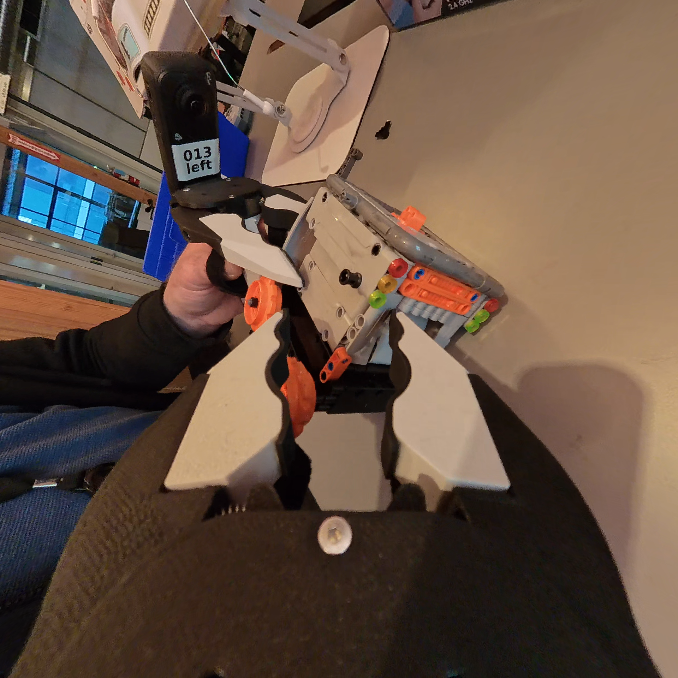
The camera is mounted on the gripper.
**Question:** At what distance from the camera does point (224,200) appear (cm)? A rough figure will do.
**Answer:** 23 cm

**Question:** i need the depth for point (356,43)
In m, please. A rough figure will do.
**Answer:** 0.34 m

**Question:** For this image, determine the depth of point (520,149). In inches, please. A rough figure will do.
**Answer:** 7 in

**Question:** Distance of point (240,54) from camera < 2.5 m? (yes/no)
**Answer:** no

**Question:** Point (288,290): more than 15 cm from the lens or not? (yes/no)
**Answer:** yes

